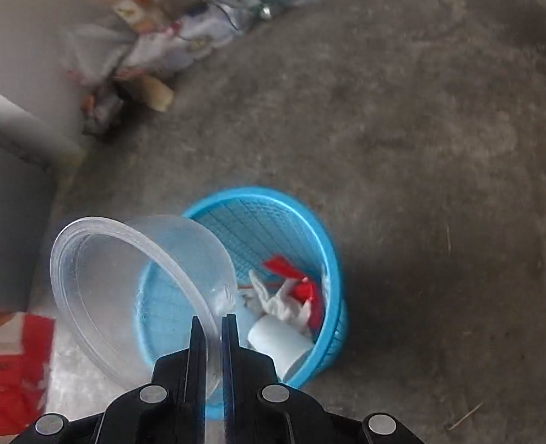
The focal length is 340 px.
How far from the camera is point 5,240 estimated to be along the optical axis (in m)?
0.907

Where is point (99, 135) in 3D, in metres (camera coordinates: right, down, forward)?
(-0.587, -0.308, 1.037)

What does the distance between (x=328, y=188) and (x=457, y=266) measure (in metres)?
0.282

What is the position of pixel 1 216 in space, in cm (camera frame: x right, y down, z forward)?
(-93.7, -3.6, 90.6)

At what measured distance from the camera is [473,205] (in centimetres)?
50.7

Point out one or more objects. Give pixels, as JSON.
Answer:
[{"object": "basket", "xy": [298, 236]}, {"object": "white paper cup", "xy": [279, 343]}, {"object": "clear plastic bowl", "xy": [133, 297]}]

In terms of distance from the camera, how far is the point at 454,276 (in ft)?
1.568

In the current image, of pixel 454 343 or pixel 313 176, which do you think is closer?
pixel 454 343

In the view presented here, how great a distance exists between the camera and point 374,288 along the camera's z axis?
530 millimetres

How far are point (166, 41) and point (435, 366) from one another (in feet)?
3.913

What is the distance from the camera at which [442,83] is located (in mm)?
619

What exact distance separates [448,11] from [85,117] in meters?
1.241

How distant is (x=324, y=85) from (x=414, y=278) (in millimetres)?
490

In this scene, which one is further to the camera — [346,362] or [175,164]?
[175,164]

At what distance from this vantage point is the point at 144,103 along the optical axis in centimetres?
107.0

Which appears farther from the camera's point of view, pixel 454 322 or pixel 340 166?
pixel 340 166

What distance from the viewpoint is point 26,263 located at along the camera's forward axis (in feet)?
3.187

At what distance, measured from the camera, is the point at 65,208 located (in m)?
1.093
